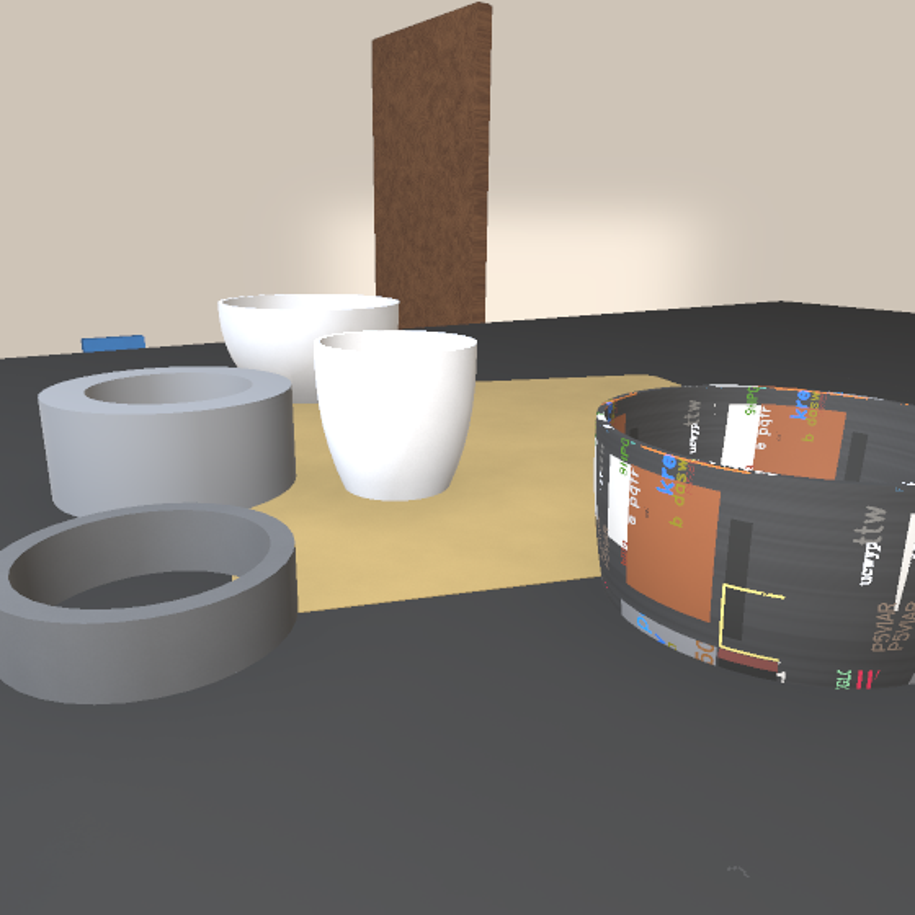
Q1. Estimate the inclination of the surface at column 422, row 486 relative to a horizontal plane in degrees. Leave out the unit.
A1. 69

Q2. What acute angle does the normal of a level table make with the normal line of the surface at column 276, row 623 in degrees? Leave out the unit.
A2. 90

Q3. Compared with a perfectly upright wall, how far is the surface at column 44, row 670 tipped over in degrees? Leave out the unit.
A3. 0

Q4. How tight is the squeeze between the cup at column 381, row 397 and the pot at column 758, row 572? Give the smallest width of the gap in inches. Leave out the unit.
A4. 3

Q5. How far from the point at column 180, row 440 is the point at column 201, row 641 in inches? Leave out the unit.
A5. 5

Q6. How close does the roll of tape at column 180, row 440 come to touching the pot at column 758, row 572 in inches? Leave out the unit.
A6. 6

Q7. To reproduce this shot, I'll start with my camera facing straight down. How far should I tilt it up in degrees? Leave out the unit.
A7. 73

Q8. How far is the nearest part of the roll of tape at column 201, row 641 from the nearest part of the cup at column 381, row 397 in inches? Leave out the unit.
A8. 3

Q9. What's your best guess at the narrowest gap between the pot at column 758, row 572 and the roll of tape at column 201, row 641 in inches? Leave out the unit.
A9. 4

